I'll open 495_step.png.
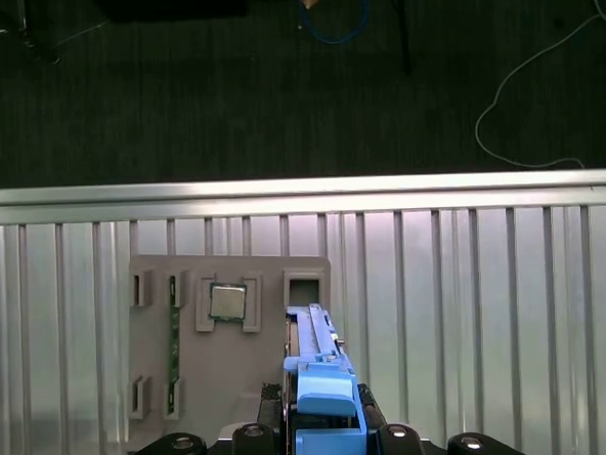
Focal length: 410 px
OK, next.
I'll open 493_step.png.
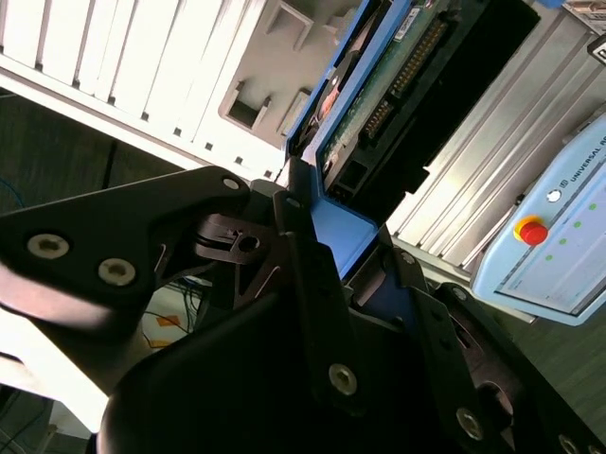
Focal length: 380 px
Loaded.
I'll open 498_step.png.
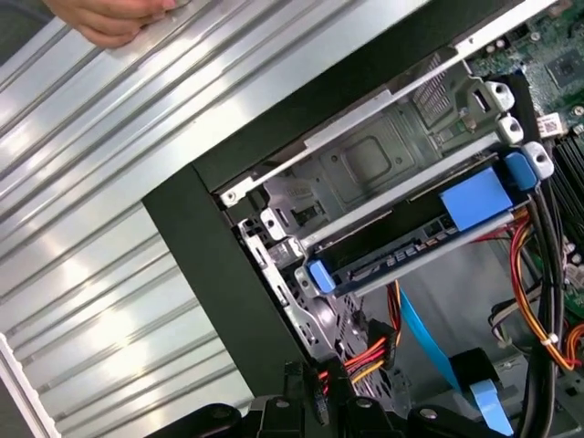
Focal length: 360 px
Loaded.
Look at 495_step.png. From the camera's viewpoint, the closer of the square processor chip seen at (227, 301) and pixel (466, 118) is the square processor chip seen at (227, 301).
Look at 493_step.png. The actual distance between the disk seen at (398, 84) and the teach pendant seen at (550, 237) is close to 48.2cm.
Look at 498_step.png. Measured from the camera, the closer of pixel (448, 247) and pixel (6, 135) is pixel (448, 247).
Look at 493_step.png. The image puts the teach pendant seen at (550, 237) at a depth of 49.0cm.
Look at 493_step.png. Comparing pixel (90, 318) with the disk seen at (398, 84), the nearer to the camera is pixel (90, 318).
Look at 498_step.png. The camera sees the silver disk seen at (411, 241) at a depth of 18.1cm.
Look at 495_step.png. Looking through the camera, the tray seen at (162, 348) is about 41.2cm away.
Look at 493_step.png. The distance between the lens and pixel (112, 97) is 43.0cm.
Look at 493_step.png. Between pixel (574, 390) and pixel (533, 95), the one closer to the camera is pixel (533, 95).
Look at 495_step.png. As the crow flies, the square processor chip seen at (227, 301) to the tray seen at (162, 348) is 8.6cm.
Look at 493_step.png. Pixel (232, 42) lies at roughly 40.1cm from the camera.
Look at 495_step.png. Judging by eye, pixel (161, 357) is 41.2cm from the camera.
